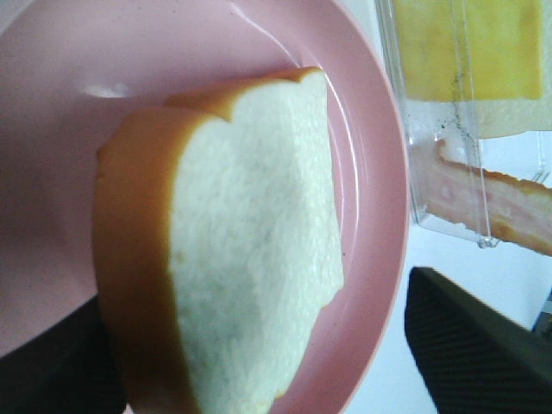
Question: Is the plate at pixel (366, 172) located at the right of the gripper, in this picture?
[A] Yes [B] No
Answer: A

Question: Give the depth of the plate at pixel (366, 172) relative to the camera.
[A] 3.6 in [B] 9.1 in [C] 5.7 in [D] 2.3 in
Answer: B

